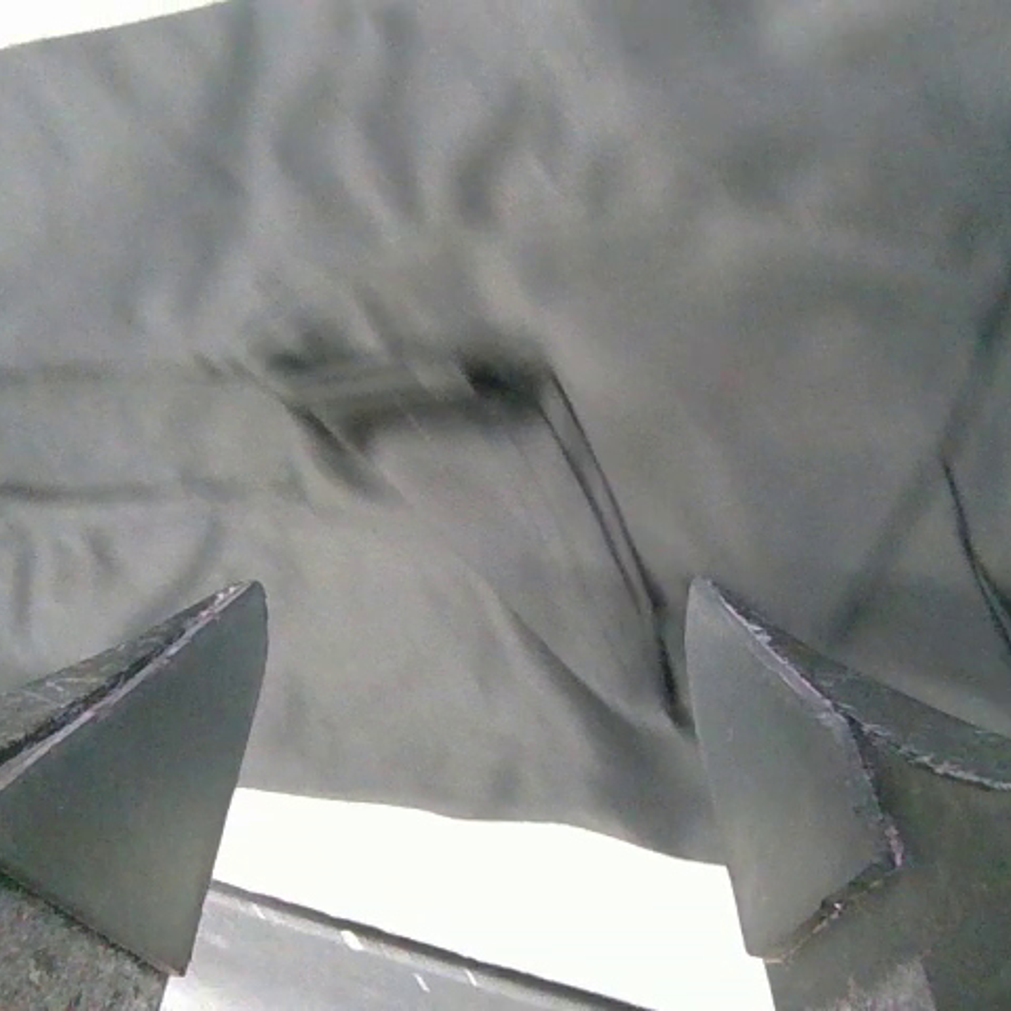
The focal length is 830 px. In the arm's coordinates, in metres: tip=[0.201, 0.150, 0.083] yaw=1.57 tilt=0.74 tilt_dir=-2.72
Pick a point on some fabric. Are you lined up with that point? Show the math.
Fabric: pixel (790, 232)
Going straight down, the gripper lands at: (584, 516)
Offset right in the picture ≈ 0.047 m
Offset up in the picture ≈ 0.069 m
Picture right, in the arm's axes = (cos(yaw), sin(yaw)) = (cos(1.57), sin(1.57)) = (0.001, 1.000)
Picture up, in the arm's axes = (-sin(yaw), cos(yaw)) = (-1.000, 0.001)
Move = offset right × picture right + offset up × picture up = 0.047 × (0.001, 1.000) + 0.069 × (-1.000, 0.001) = (-0.069, 0.047) m
Target = tip + move = (0.201, 0.150) + (-0.069, 0.047) = (0.132, 0.197) m
Length of the move = √((-0.069)² + 0.047²) = 0.083 m
Lined up (within 0.02 m)? 0.083 ≥ 0.02, so no
